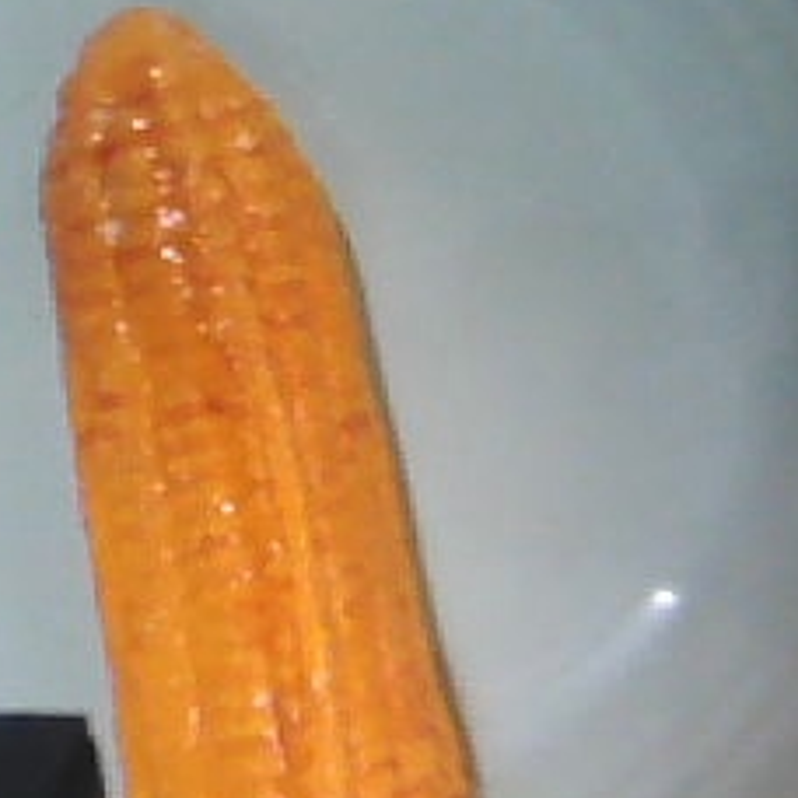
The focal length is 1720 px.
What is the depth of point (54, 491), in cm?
26.3
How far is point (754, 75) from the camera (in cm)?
23.4
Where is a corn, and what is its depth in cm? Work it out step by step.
Location: (299, 782)
Opposite edges: (87, 540), (401, 486)
Apparent size = √((401 − 87)² + (540 − 486)²) = 319 px
Real size ≈ 4.2 cm
Depth = focal length × real size / apparent size = 1720 × 4.2 / 319 = 22.6 cm
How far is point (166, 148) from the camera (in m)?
0.22
